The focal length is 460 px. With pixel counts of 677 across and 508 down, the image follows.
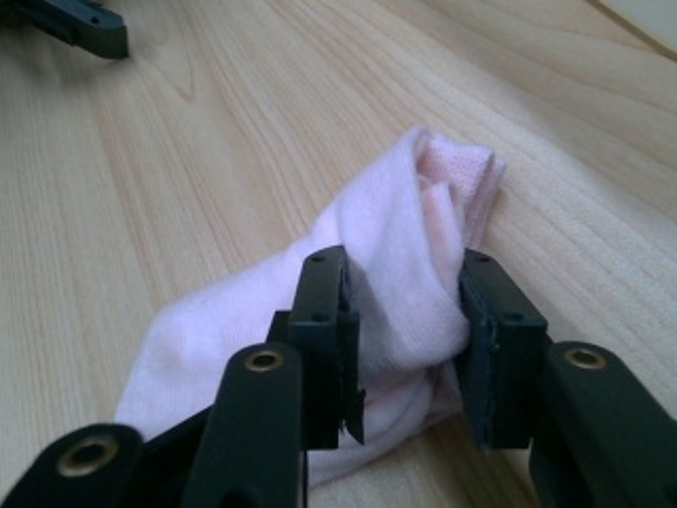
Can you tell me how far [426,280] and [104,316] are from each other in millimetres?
118

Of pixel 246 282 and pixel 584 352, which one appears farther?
pixel 246 282

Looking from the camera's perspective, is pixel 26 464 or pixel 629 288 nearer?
pixel 629 288

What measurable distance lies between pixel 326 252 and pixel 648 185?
81 mm

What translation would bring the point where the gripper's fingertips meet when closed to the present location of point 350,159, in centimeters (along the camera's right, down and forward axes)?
(-1.0, -3.6, 3.4)

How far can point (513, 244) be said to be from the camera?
0.115 m

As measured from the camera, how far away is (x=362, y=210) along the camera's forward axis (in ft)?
0.322

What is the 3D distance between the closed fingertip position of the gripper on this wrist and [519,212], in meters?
0.038

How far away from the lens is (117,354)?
144 millimetres

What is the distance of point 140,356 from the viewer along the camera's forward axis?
0.117 meters

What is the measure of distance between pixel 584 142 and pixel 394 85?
63mm

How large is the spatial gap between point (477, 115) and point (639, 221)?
0.054 metres

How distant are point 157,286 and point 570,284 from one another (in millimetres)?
122

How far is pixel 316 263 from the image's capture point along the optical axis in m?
0.087

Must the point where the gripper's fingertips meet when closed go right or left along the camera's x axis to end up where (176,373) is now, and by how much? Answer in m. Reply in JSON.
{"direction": "left", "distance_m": 0.051}

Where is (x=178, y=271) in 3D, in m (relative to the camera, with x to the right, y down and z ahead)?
(-0.051, 0.006, 0.150)

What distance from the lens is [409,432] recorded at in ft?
0.280

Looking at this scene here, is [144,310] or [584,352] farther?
[144,310]

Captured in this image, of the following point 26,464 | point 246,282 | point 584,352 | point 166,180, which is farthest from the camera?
point 166,180

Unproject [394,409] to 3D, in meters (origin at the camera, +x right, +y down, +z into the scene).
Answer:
(0.010, 0.028, 0.083)

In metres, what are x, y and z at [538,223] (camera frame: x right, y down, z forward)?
(0.051, -0.008, 0.115)

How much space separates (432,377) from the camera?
8.5 cm

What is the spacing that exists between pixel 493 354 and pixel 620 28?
120mm

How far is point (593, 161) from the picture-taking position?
0.116m

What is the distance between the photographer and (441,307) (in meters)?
0.078

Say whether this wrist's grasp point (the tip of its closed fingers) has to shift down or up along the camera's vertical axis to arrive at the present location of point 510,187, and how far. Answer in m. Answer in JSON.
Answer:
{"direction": "up", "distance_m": 0.024}

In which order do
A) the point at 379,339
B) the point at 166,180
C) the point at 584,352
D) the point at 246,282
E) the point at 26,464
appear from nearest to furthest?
the point at 584,352
the point at 379,339
the point at 246,282
the point at 26,464
the point at 166,180
